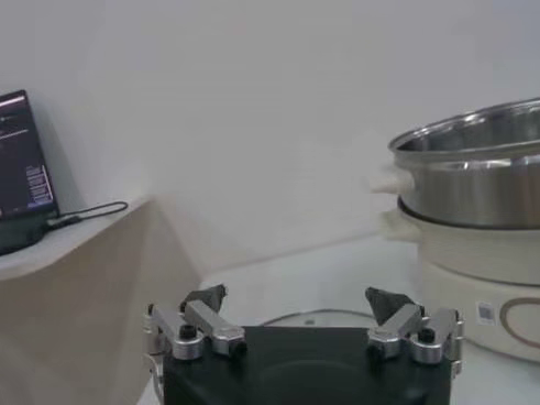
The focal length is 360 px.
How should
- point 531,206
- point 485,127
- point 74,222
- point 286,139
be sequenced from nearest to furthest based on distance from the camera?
point 531,206
point 485,127
point 74,222
point 286,139

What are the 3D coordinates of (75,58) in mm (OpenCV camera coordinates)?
(-376, -277, 710)

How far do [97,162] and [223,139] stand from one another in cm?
27.0

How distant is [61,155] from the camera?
2.489 ft

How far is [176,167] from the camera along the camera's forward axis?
742mm

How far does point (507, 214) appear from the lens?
30.3 centimetres

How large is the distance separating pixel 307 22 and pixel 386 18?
14.1 centimetres

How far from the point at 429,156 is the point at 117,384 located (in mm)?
898

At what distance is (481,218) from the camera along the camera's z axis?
32.2 cm

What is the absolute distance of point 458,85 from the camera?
64.9cm

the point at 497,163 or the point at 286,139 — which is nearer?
the point at 497,163

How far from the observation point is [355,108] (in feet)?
2.227

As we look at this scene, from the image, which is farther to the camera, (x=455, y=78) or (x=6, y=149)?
(x=6, y=149)

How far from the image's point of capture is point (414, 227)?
403mm

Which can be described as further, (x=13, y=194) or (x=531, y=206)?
(x=13, y=194)

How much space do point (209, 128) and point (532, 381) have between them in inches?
24.38

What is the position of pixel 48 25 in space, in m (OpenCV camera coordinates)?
(-0.420, -0.336, 0.699)

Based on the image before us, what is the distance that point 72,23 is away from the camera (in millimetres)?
694

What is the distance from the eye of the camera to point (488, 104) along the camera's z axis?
65.4 centimetres

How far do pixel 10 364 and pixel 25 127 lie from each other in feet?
1.944

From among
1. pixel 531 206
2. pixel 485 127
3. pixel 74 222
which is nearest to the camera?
pixel 531 206

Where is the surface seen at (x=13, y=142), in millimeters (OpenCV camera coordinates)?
(-501, -117, 722)

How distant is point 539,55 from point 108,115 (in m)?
0.813
